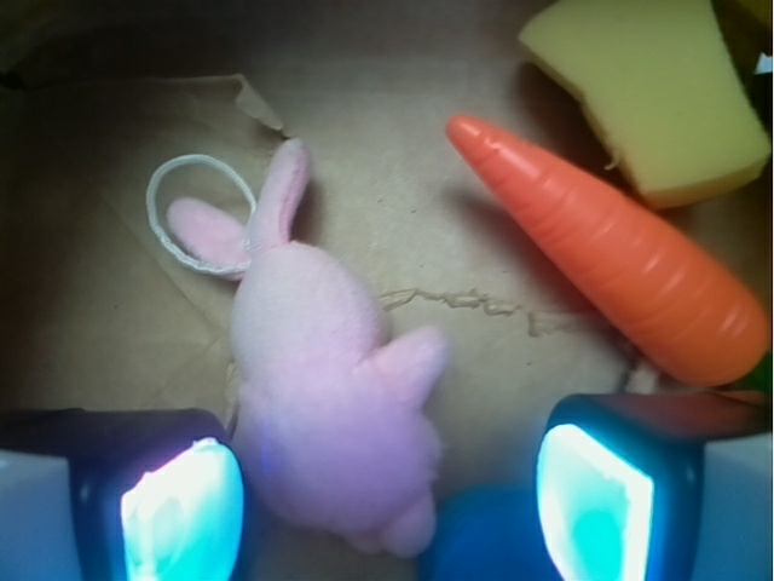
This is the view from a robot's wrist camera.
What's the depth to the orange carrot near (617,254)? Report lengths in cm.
Its depth is about 8.7 cm.
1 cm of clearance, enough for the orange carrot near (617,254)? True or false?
False.
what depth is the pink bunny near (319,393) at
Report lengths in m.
Around 0.079 m.
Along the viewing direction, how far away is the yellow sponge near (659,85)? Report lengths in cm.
7.7 cm.
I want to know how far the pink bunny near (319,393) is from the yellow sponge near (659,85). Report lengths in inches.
Approximately 3.7 in.
